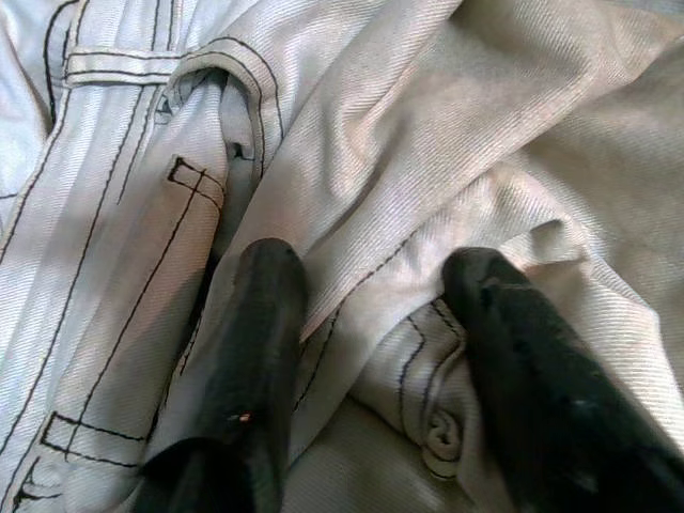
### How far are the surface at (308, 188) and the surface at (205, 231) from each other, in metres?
Around 0.03 metres.

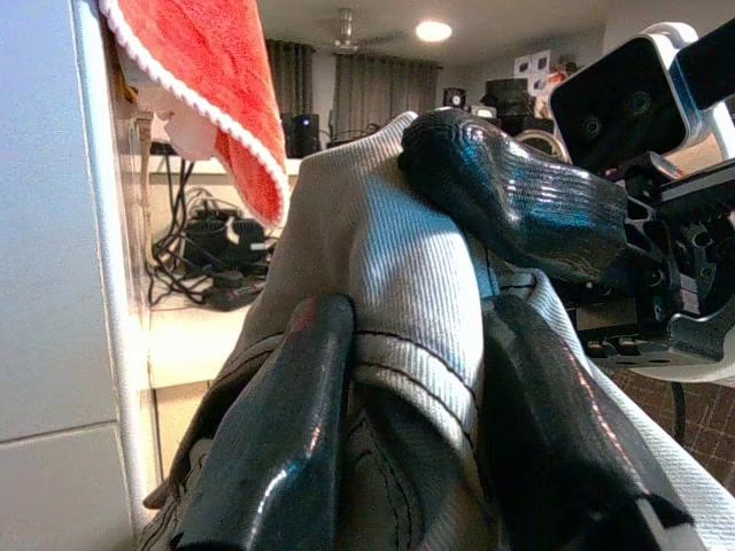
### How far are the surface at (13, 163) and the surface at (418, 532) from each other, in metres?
Around 0.24 metres.

